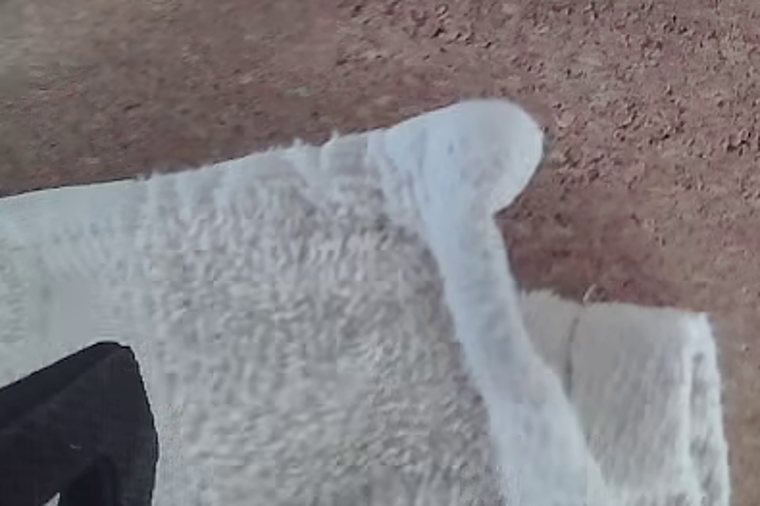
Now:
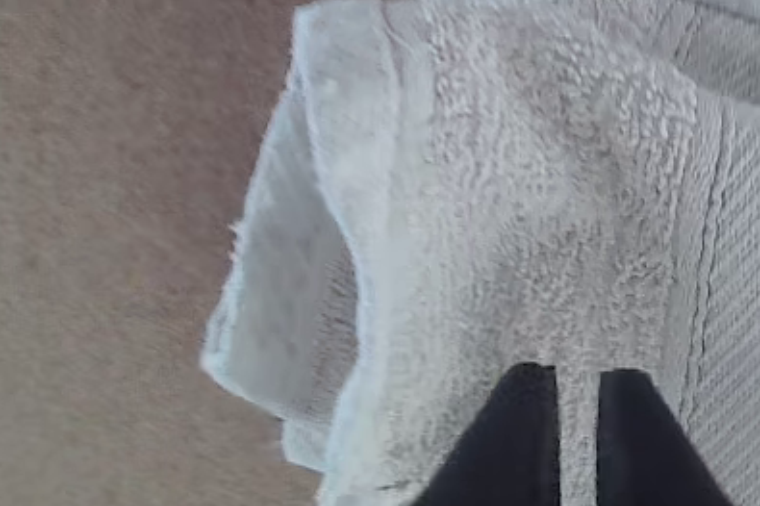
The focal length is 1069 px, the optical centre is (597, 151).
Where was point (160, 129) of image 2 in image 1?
out of view
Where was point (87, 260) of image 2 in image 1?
out of view
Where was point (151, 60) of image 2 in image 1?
out of view
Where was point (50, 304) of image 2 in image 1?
out of view
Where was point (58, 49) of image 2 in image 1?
out of view
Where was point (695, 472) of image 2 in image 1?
on the gripper
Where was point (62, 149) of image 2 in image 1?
out of view
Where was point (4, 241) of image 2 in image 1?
out of view
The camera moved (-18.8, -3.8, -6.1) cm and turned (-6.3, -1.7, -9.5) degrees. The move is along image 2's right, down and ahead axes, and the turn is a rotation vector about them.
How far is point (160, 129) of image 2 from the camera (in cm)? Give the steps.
In image 1: out of view, so can't triangulate
Estimated depth ~ 22.2 cm
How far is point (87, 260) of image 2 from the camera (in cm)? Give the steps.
In image 1: out of view, so can't triangulate
Estimated depth ~ 22.7 cm
